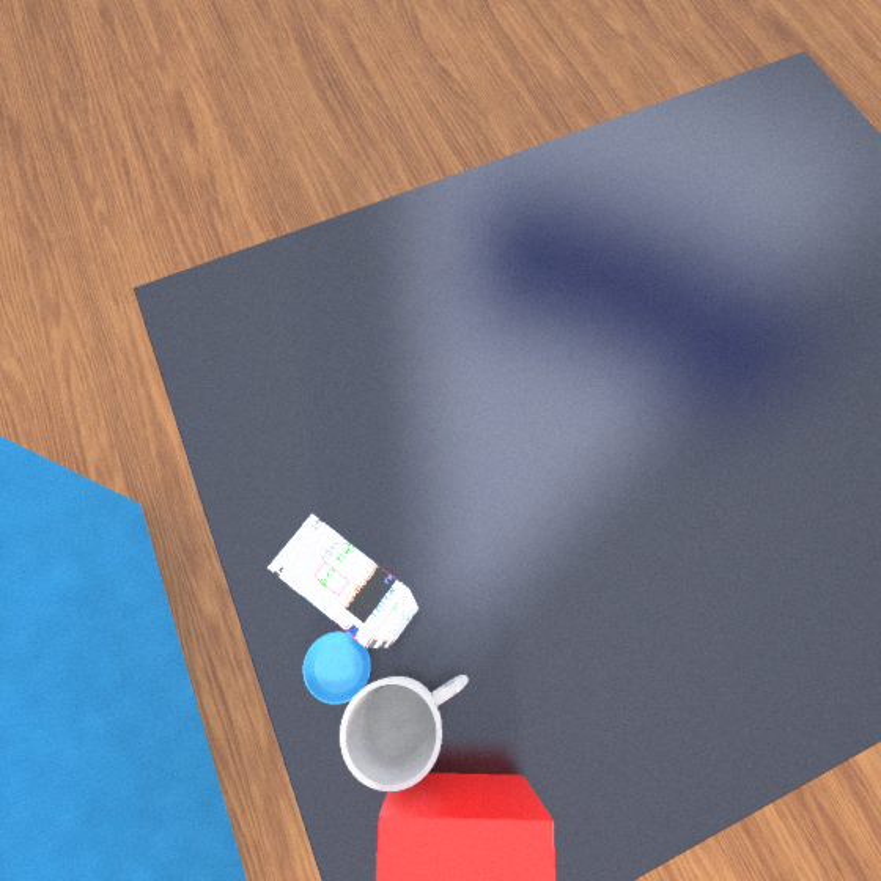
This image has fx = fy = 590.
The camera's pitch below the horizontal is 70 deg.
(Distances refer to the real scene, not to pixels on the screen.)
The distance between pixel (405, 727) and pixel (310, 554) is 29.5 cm.
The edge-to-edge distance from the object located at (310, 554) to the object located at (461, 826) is 12.8 cm.
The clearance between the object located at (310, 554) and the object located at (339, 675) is 1.3 cm.
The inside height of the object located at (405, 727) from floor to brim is 12.4 cm.
